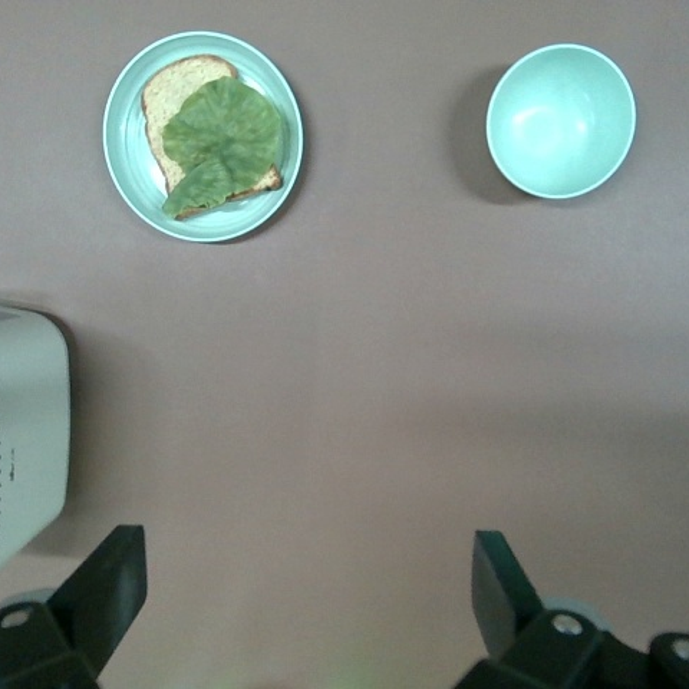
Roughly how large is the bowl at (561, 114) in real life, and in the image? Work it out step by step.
True span: about 13.5 cm
Edges: (561, 43), (561, 197)
Span in the image = 197 - 43 = 154 px
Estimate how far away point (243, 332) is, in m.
0.60
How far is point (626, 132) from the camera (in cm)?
51.3
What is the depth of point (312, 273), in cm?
59.1
